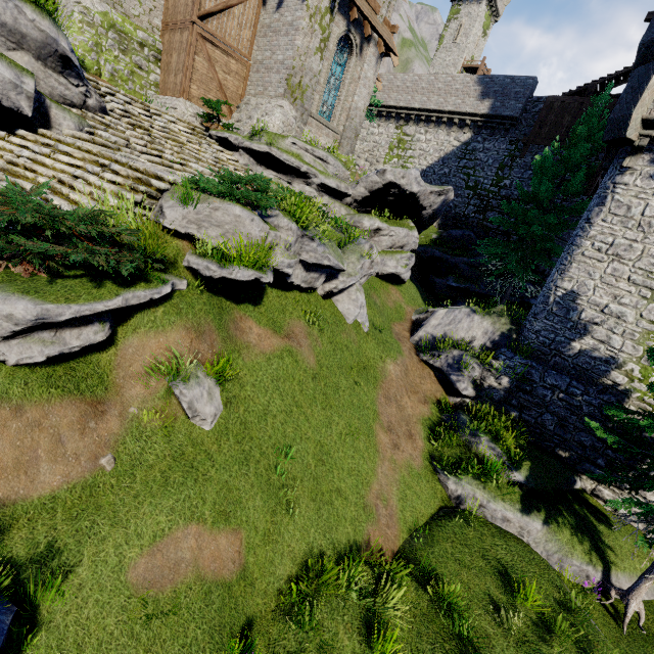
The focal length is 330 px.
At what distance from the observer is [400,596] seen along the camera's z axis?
679 centimetres

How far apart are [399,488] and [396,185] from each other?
14.2 m

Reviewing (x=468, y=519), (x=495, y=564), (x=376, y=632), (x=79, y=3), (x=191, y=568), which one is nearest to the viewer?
(x=191, y=568)

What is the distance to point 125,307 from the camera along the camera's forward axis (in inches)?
217

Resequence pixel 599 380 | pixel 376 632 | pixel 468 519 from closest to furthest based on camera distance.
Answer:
pixel 376 632, pixel 468 519, pixel 599 380

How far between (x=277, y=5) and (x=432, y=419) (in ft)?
63.8

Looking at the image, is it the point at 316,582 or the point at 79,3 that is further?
the point at 79,3

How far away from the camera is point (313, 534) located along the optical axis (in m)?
7.07

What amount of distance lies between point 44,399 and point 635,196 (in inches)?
629

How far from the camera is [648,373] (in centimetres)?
1052

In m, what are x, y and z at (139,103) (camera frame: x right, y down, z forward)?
(-7.15, -8.52, 12.48)

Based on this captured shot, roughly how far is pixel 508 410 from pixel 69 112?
17.0 meters

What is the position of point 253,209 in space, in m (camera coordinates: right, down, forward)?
(-1.82, -2.91, 8.14)

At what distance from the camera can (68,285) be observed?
197 inches

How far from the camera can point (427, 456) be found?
10734 millimetres

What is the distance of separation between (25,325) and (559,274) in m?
14.7

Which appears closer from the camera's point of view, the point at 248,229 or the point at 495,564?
the point at 248,229

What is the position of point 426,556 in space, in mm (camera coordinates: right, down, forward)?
(2497, 5750, 8195)

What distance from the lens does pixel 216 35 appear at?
48.0ft

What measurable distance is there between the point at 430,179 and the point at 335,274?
2157 cm

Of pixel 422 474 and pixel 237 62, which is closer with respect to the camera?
pixel 422 474

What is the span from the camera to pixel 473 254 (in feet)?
76.1

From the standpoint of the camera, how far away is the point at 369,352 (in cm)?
1198
